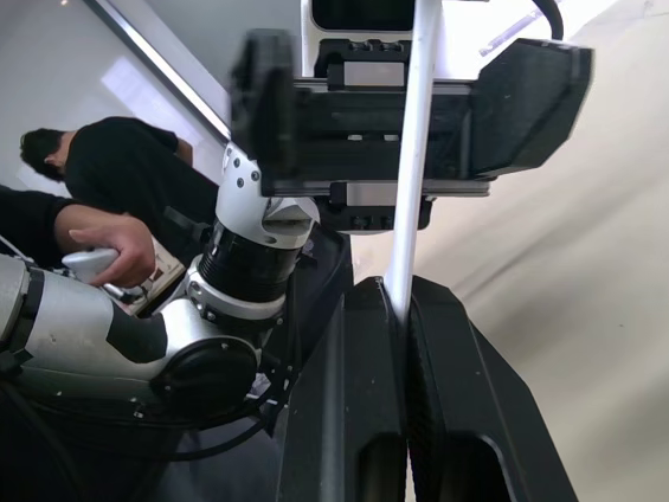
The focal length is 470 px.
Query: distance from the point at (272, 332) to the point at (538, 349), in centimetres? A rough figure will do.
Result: 17 centimetres
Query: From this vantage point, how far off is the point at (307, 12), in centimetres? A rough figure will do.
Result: 16 centimetres
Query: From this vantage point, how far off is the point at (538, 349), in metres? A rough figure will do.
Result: 0.24 metres
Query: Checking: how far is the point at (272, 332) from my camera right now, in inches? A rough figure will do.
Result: 13 inches
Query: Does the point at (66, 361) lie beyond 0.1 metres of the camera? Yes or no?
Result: yes
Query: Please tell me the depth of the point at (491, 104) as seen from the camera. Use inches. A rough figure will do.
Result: 5 inches
